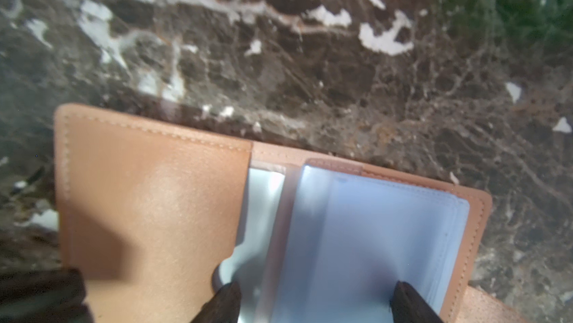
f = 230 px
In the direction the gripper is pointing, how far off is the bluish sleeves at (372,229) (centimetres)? 1.1 centimetres
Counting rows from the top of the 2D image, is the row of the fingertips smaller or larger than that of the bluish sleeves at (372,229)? larger
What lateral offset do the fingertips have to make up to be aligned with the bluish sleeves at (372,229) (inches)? right by 0.9 inches
